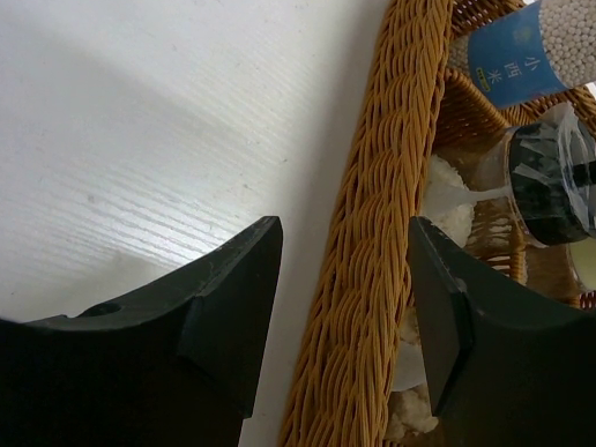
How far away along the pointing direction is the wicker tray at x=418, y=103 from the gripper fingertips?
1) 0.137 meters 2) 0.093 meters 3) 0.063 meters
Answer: 2)
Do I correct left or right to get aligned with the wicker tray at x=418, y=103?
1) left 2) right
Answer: 2)
